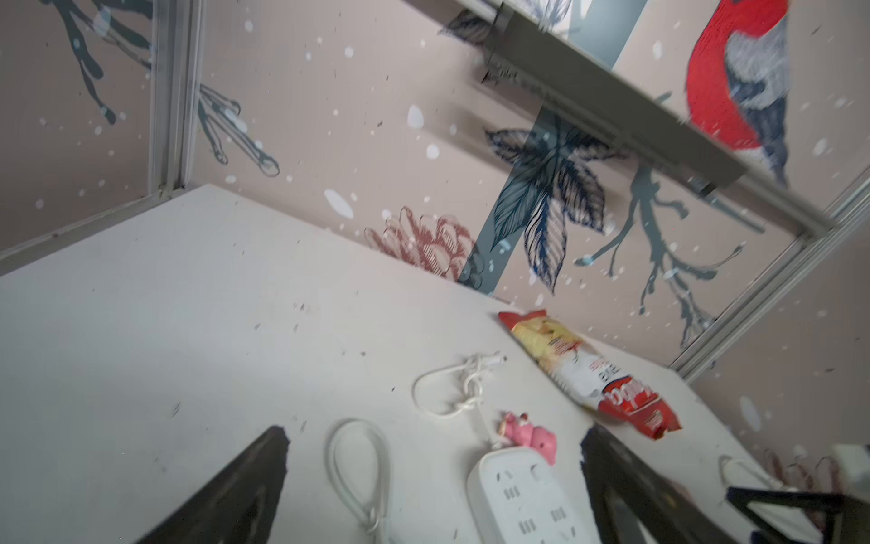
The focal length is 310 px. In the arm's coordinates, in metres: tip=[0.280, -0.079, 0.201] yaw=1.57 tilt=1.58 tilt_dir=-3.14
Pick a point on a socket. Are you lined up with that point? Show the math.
Socket: pixel (522, 499)
Going straight down, the gripper lands: below the image
Gap right in the image ~ 0.169 m
Gap up in the image ~ 0.099 m
Image right, in the arm's axes = (cos(yaw), sin(yaw)) = (cos(1.57), sin(1.57)) = (0.001, 1.000)
Image up, in the arm's axes = (-sin(yaw), cos(yaw)) = (-1.000, 0.001)
Move = gap right * image right + gap up * image up = 0.169 * (0.001, 1.000) + 0.099 * (-1.000, 0.001) = (-0.099, 0.169) m
New position = tip + move = (0.280, -0.079) + (-0.099, 0.169) = (0.181, 0.090) m
Distance to move = sqrt((-0.099)**2 + 0.169**2) = 0.196 m
Lined up (within 0.02 m)? 0.196 >= 0.02, so no
